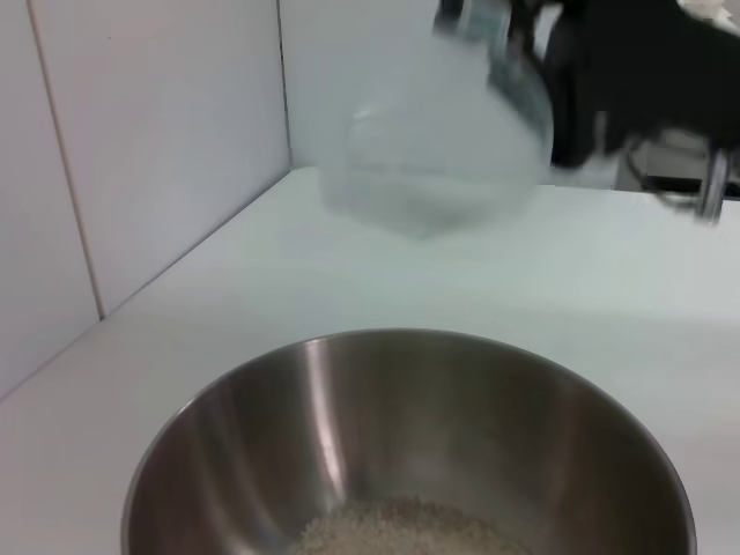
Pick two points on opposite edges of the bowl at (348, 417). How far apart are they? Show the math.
Physical size ≈ 22.5 cm
Edges: (153, 442), (656, 442)
Size in the image = 656 - 153 = 503 px
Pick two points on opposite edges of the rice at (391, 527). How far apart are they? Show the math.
Physical size ≈ 9.9 cm
Edges: (306, 527), (494, 527)
Size in the image = 494 - 306 = 188 px
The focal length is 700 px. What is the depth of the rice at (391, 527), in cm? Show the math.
Depth = focal length · physical size / size in the image = 700 · 9.9 / 188 = 36.9 cm
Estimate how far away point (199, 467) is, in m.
0.336
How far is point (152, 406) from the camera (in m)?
0.483
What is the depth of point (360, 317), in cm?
57.8
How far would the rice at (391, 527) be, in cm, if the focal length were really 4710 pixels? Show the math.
Depth = focal length · physical size / size in the image = 4710 · 9.9 / 188 = 248.0 cm
